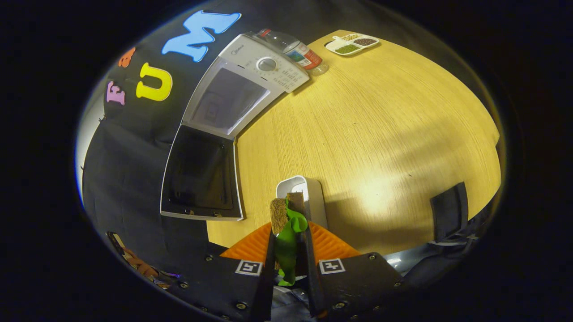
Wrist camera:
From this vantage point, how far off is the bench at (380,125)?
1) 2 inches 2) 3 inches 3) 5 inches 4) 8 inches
4
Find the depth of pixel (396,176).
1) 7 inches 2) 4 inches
1
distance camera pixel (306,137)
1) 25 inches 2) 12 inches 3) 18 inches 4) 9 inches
2
